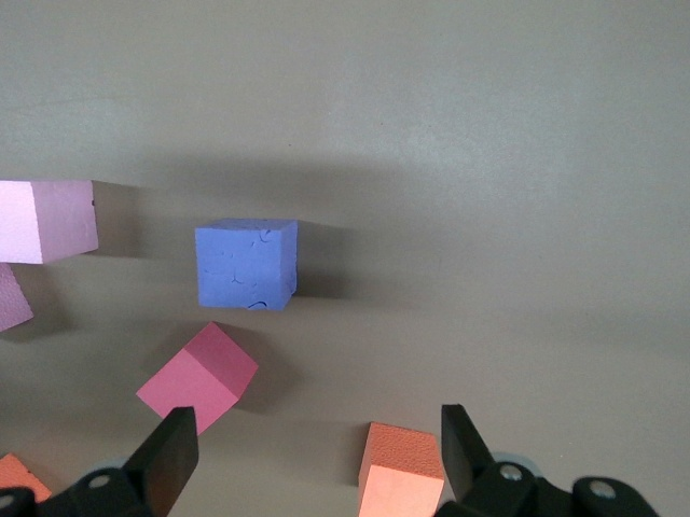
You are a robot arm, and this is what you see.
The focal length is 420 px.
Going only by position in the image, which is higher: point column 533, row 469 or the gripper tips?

In the image, the gripper tips appear higher than point column 533, row 469.

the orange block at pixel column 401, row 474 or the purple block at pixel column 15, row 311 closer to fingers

The orange block is closer.

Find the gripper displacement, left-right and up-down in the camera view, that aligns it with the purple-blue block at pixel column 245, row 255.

0.060 m left and 0.047 m up.

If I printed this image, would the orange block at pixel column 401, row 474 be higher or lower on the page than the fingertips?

The orange block at pixel column 401, row 474 is lower in the image.

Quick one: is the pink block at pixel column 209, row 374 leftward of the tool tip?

Yep.

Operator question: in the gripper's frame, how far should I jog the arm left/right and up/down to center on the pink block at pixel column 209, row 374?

In gripper coordinates, pointing the fingers straight at the pink block at pixel column 209, row 374 calls for a shift of 0.093 m left and 0.045 m down.

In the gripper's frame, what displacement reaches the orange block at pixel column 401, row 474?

It's 0.055 m right, 0.127 m down and 0.149 m forward in the gripper's frame.

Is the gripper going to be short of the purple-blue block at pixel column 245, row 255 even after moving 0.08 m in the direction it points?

Yep.

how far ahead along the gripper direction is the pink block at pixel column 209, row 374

Around 0.151 m to go.

